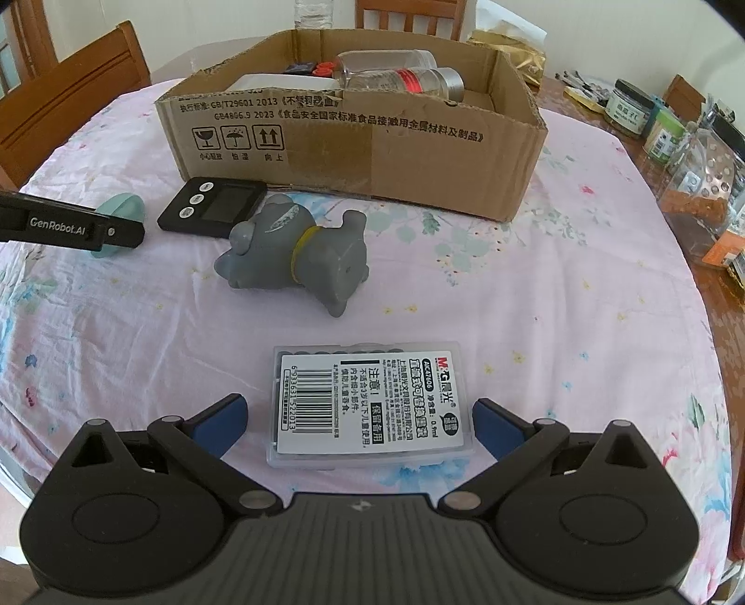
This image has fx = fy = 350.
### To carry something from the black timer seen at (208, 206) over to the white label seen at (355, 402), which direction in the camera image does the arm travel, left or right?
right

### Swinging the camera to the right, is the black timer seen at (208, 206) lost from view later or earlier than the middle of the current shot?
earlier

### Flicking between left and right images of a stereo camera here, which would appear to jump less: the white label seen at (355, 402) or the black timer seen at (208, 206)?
the black timer

